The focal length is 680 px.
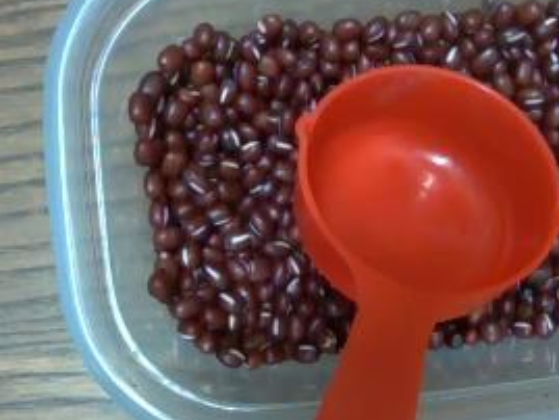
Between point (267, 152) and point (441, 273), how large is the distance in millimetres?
55

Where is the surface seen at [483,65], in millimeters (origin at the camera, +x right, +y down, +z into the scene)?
(55, -38, 179)

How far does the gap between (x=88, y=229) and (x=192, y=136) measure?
0.04 meters

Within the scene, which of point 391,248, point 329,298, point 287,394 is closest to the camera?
point 391,248

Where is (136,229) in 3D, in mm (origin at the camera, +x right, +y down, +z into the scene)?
(-36, 5, 174)

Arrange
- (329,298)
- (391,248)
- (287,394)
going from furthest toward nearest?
(287,394), (329,298), (391,248)

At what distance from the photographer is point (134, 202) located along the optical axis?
17.2 cm

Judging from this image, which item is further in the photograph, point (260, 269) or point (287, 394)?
point (287, 394)

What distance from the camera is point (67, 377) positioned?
8.29 inches

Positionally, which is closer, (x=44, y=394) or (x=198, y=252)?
(x=198, y=252)

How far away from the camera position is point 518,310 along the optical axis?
0.588 feet

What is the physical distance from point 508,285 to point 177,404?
7.6cm

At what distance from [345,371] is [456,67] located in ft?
0.30

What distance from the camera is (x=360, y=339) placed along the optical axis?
0.448 ft

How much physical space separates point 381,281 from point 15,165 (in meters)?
0.13

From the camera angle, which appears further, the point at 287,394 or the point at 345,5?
the point at 287,394

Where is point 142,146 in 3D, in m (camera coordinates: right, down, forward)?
(-0.034, -0.015, 0.170)

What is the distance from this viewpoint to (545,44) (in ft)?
0.58

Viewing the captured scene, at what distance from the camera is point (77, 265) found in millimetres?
138

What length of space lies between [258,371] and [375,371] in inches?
3.18

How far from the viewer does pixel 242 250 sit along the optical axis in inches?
6.98

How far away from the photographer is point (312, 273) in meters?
0.18

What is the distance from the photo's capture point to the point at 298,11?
175mm
